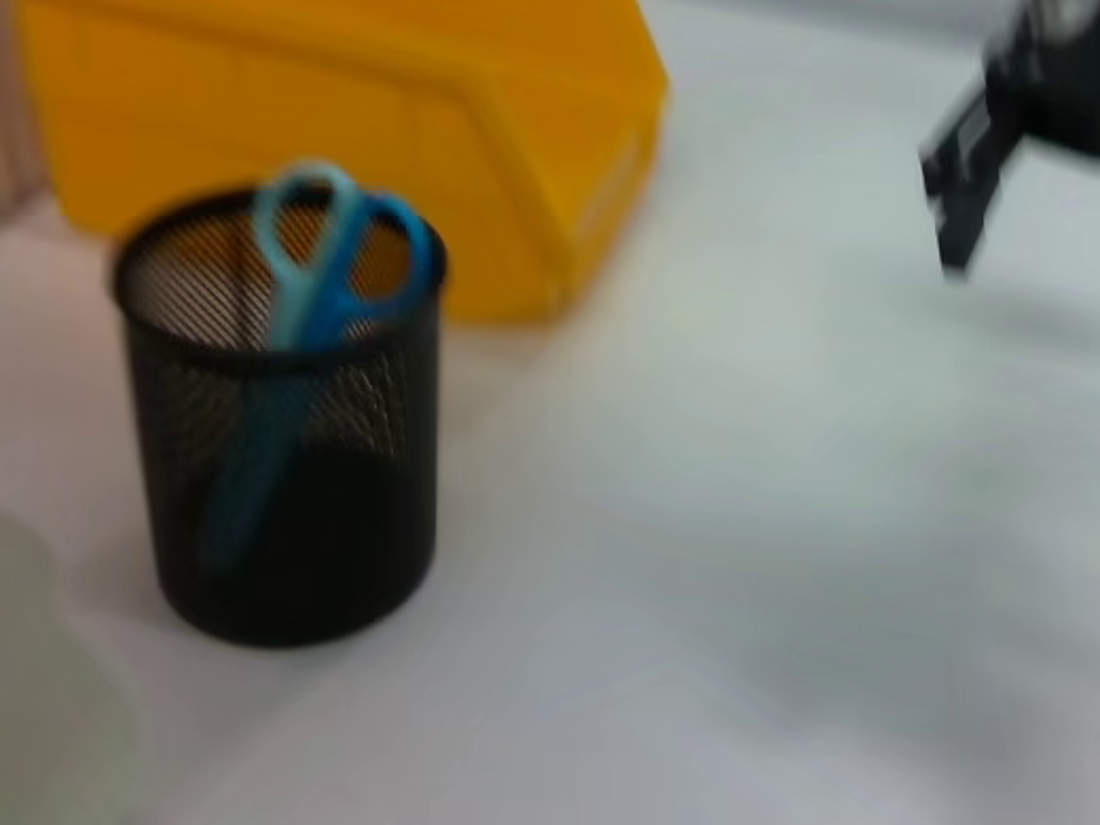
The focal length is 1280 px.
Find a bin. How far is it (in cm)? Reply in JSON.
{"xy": [320, 62], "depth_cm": 42.4}
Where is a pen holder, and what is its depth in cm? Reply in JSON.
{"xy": [286, 424], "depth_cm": 31.2}
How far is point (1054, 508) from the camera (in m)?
0.44
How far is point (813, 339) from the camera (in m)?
0.51
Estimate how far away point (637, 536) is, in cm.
40.7
